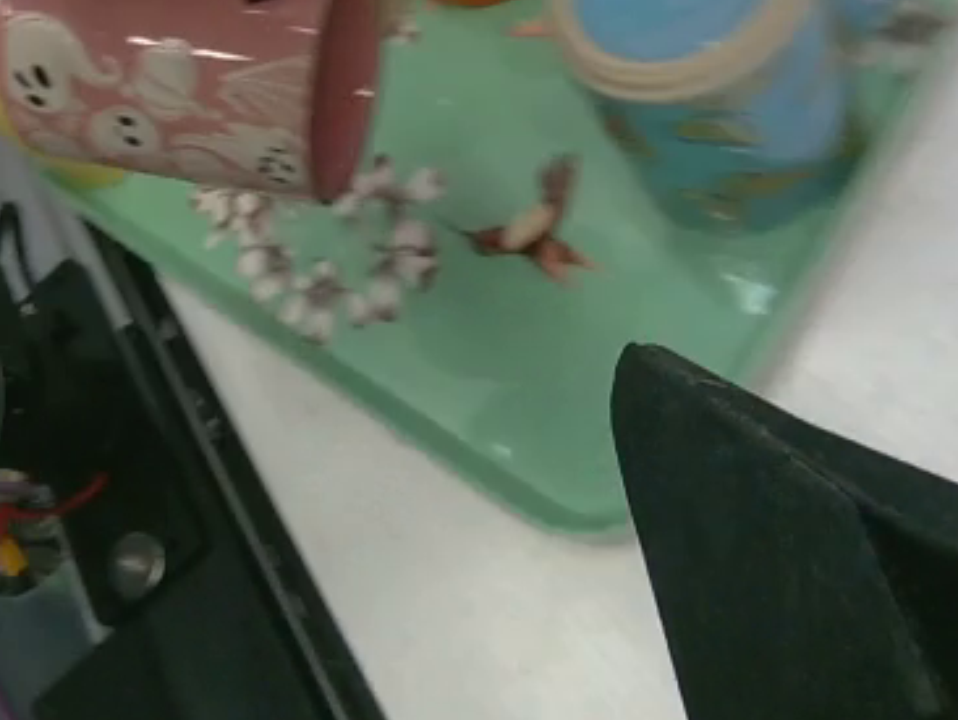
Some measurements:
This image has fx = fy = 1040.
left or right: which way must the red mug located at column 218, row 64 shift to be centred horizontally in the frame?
right
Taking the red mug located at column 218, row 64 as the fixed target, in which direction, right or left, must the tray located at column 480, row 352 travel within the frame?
left
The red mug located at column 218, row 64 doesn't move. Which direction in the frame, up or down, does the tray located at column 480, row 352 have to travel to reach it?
up
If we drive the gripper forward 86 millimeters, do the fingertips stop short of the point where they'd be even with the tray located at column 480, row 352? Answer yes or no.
yes
